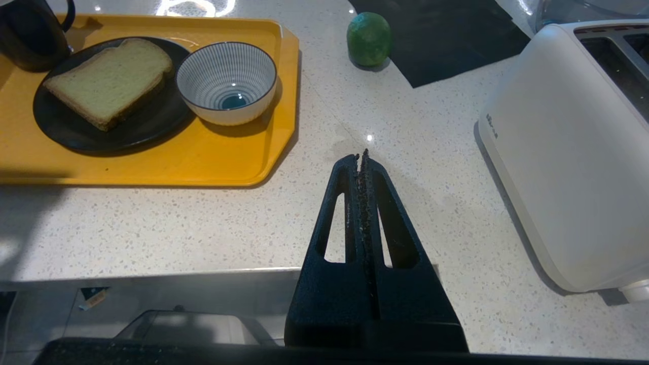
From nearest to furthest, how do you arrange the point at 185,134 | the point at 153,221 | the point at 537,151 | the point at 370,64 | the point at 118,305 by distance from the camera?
the point at 537,151, the point at 153,221, the point at 185,134, the point at 370,64, the point at 118,305

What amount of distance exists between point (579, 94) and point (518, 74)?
0.242ft

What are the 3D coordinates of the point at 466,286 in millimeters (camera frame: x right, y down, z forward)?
(142, 104, 331)

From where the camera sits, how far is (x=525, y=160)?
32.9cm

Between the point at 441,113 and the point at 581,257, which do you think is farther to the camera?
the point at 441,113

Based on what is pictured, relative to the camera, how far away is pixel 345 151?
0.406 meters

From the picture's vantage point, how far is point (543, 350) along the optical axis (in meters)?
0.303

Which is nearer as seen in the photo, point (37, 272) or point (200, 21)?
point (37, 272)

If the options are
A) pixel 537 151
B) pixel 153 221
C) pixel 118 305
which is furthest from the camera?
pixel 118 305

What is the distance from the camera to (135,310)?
1.060m

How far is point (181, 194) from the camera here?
366mm

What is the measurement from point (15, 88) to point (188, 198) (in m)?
0.303

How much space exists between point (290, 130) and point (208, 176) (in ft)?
0.357

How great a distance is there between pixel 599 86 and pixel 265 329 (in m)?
1.057

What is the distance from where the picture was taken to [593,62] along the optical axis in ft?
0.864

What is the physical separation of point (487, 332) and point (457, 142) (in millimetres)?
227

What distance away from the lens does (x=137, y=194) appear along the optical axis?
0.364 meters

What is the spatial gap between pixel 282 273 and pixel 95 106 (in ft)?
1.003

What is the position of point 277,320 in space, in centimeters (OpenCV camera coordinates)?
(-16.5, 45.0, 107.7)

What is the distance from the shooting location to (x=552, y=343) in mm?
307

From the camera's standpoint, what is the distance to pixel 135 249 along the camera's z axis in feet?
1.094

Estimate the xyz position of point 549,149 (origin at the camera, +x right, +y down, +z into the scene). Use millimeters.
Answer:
(206, -32, 298)
